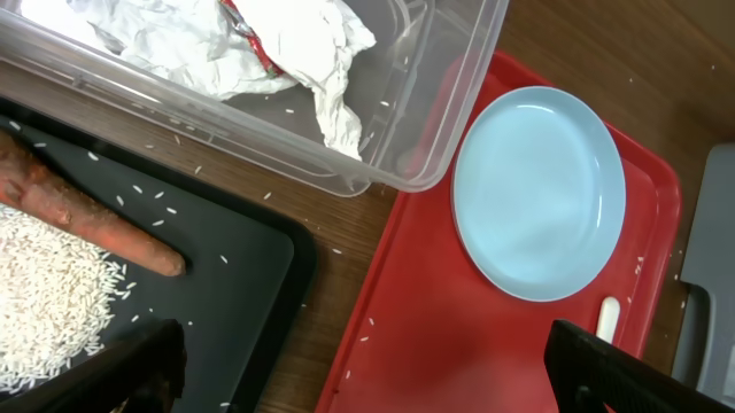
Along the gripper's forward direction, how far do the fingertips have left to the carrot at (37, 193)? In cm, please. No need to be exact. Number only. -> 11
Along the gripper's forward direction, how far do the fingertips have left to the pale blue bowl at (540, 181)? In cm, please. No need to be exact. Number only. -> 24
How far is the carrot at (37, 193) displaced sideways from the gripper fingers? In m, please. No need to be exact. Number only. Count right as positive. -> -0.18
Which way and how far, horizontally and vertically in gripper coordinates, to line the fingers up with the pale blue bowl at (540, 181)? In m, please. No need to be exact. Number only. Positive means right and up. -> 0.16, -0.05
